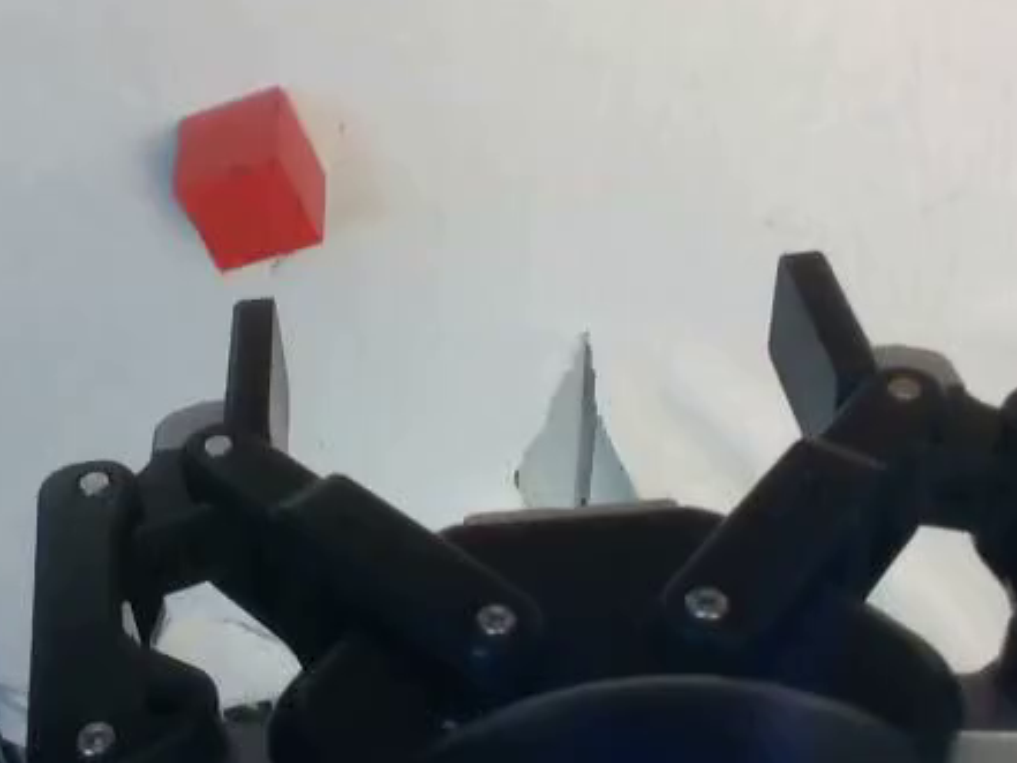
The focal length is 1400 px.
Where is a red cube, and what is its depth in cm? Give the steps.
Position in the image: (250, 176)
Edge pixels: (220, 103), (275, 258)
Size in pixels = sqrt((275 - 220)^2 + (258 - 103)^2) = 164 px
Real size ≈ 6.9 cm
Depth = focal length * real size / size in pixels = 1400 * 6.9 / 164 = 58.9 cm
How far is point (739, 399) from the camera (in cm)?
72.4
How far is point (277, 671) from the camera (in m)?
0.892
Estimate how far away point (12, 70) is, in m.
0.596
